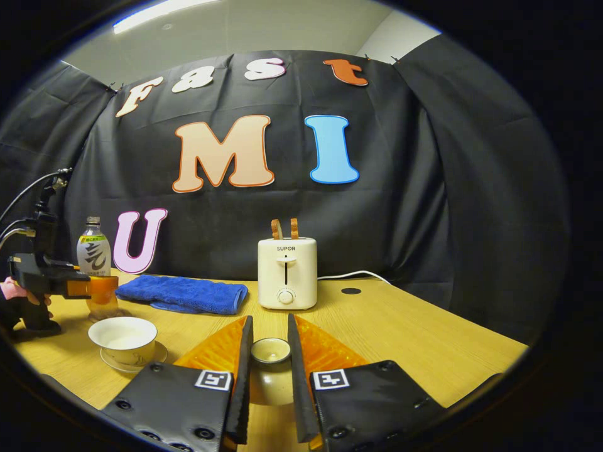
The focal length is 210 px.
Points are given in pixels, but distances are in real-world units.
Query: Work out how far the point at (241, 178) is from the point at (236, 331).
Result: Straight line: 25.9 inches.
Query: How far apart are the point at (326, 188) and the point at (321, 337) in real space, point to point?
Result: Just about 25.1 inches.
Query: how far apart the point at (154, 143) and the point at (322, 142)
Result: Somewhere around 29.4 inches.
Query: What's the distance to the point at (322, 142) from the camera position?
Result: The camera is 27.2 inches from the point at (322, 142).
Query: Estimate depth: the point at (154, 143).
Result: I'd say 26.4 inches.
